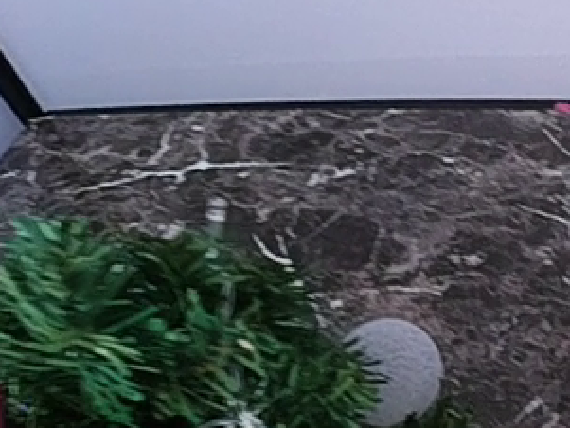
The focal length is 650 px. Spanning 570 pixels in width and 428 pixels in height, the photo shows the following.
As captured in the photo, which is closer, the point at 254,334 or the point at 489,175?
the point at 254,334

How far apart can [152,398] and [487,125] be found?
0.469 m

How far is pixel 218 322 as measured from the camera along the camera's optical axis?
172 mm

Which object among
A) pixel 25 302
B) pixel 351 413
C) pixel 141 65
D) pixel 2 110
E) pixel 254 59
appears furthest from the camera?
pixel 2 110

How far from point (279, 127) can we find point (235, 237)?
0.479ft

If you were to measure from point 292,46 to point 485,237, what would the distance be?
299mm

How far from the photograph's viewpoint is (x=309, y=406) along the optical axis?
0.190m

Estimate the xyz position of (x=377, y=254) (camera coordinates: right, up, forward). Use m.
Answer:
(0.074, -0.032, 0.511)

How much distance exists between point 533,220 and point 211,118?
383mm

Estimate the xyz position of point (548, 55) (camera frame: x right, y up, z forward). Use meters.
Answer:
(0.244, 0.140, 0.552)

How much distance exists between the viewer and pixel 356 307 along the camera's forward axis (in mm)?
484

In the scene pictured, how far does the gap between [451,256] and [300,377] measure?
1.048 ft

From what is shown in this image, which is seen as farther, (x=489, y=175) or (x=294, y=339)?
(x=489, y=175)

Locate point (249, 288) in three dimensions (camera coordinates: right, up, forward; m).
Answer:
(-0.011, -0.023, 0.198)

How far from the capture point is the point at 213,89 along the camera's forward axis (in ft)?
2.485

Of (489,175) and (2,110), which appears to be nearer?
(489,175)

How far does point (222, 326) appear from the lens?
0.172 m

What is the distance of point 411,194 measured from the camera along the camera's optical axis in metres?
0.543

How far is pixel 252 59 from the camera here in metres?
0.697

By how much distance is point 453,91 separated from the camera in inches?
24.73

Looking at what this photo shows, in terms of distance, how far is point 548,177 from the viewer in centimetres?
50.2

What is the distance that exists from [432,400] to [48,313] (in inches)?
7.10

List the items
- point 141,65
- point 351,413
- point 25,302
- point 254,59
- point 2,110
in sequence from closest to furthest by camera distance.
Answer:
1. point 25,302
2. point 351,413
3. point 254,59
4. point 141,65
5. point 2,110
